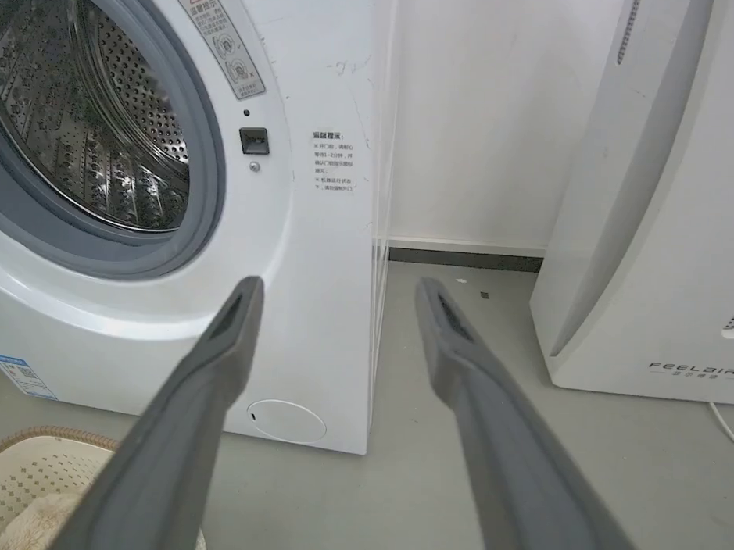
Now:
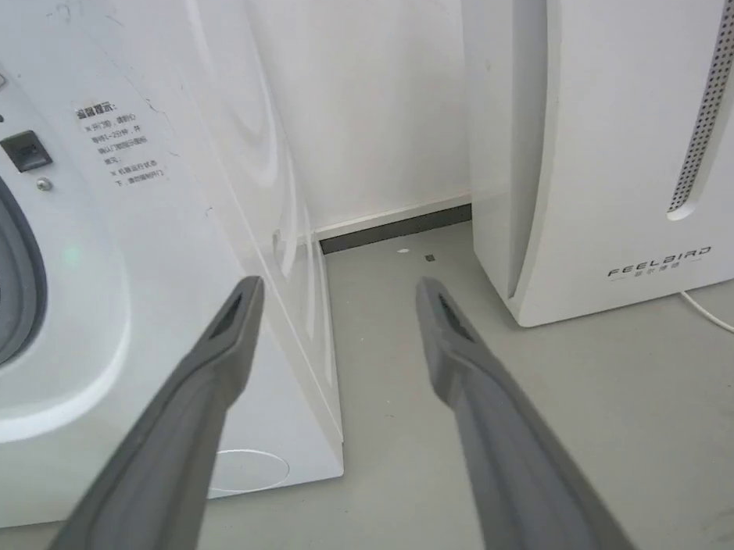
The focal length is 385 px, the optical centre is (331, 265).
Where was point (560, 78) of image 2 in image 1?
[668, 190]
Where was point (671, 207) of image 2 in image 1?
[728, 325]
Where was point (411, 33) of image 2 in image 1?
[539, 93]
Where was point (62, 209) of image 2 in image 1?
[258, 186]
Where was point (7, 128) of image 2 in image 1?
[248, 121]
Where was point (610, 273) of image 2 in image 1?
[652, 364]
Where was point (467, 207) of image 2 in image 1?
[536, 260]
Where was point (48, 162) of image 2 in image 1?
[266, 153]
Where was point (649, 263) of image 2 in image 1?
[690, 368]
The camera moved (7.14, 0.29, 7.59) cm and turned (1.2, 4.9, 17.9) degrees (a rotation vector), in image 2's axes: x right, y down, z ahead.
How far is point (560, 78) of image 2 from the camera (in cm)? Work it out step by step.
In image 1: (668, 190)
Lens distortion: too large to triangulate
Estimated depth ≈ 35.5 cm
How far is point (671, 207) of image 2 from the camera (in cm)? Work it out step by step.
In image 1: (728, 325)
Lens distortion: too large to triangulate
Estimated depth ≈ 46.2 cm
